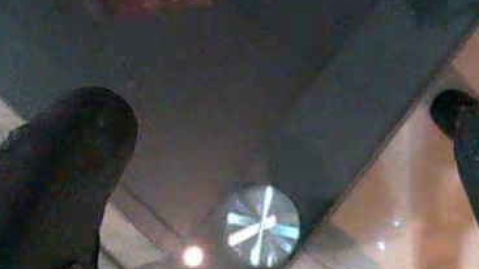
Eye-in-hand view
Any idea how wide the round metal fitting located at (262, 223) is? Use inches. 1.2 in
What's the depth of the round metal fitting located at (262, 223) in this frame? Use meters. 0.213 m
